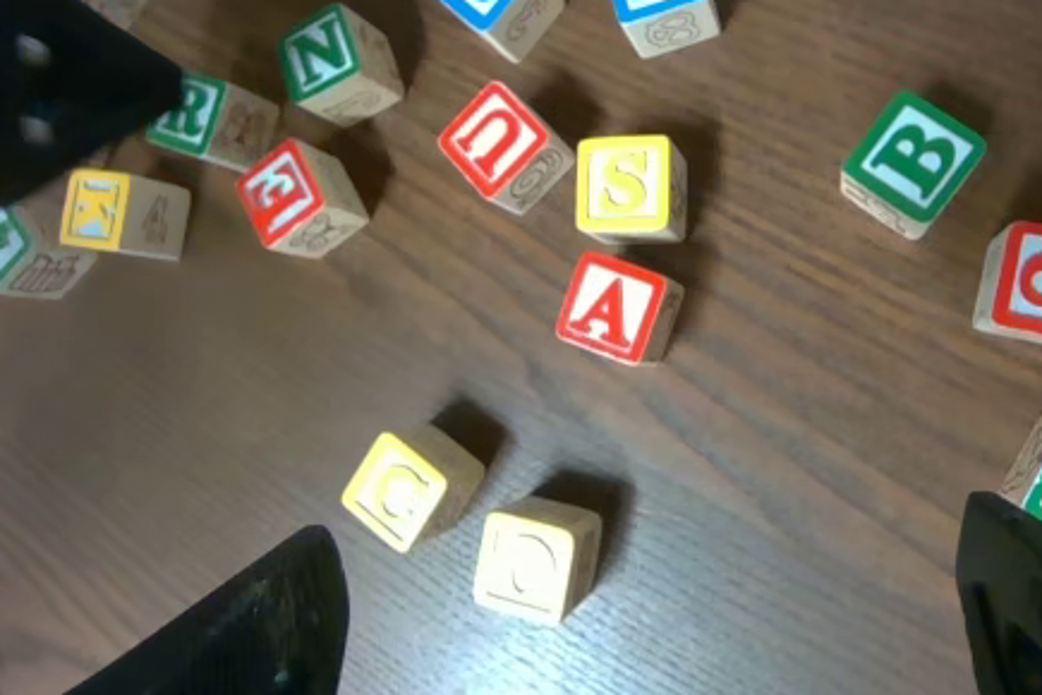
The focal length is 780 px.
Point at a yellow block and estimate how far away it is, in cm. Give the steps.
Pixel: (537, 552)
Edges: (480, 548), (593, 571)
Size in pixels = √((593 − 480)² + (571 − 548)²) = 115 px
Real size ≈ 3.7 cm
Distance = focal length × real size / size in pixels = 780 × 3.7 / 115 = 25.1 cm
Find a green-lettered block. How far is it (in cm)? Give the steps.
Pixel: (916, 156)
Edges: (869, 134), (952, 195)
Size in pixels = √((952 − 869)² + (195 − 134)²) = 103 px
Real size ≈ 2.9 cm
Distance = focal length × real size / size in pixels = 780 × 2.9 / 103 = 22.0 cm
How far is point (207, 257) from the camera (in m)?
0.319
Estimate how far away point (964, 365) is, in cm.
24.2
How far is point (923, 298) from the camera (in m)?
0.247
